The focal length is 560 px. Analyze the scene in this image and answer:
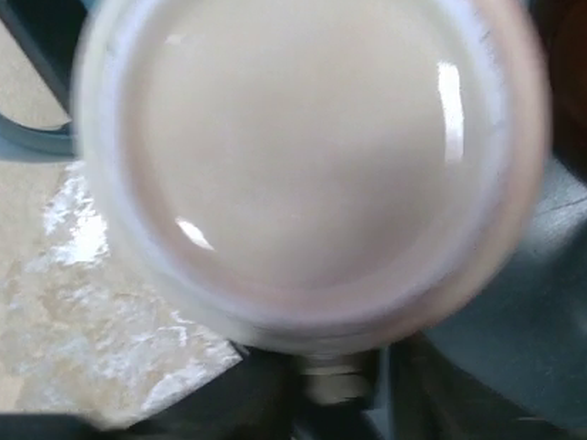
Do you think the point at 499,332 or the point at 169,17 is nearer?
the point at 169,17

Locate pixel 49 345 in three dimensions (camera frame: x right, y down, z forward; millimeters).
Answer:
(-91, 47, 215)

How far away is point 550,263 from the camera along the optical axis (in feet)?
0.57

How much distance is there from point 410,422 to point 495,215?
1.57 inches

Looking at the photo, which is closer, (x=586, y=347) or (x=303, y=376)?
(x=303, y=376)

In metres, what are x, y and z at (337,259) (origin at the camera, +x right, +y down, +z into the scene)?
(0.009, 0.008, 0.107)

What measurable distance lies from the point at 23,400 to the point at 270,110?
0.18 metres

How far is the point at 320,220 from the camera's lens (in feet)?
0.35

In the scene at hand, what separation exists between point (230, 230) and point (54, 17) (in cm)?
10.2

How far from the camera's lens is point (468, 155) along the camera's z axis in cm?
10.0

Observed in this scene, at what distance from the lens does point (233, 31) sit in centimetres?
10.7

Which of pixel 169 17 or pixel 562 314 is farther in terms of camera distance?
pixel 562 314

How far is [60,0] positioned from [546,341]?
0.19 metres

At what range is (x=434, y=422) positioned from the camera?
0.07m

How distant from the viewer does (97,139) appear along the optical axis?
0.11 meters

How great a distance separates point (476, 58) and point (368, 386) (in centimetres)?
7.3

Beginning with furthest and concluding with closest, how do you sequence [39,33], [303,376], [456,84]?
[39,33], [303,376], [456,84]

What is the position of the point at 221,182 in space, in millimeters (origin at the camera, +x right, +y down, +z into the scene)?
(-14, -7, 110)

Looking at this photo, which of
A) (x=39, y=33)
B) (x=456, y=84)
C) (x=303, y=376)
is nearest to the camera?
(x=456, y=84)

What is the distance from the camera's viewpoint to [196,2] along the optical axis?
0.11 m

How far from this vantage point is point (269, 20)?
0.346 ft

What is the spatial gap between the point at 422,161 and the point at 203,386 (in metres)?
0.06

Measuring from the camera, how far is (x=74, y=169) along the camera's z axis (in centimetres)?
19.7
